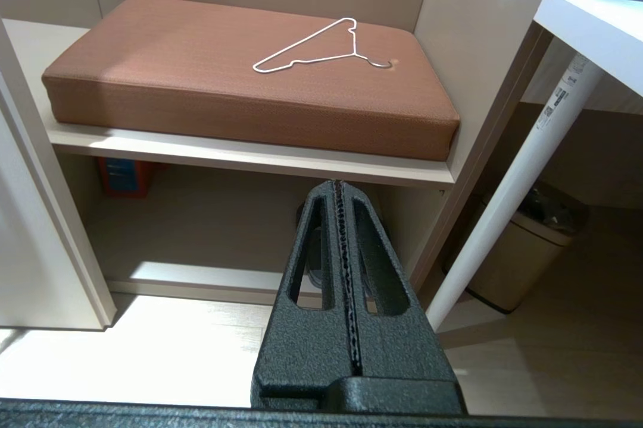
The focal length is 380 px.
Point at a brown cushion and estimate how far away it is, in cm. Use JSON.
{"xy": [155, 75], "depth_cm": 61.1}
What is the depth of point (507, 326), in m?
0.932
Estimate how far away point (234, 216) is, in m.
1.019
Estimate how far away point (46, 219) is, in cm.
59.5
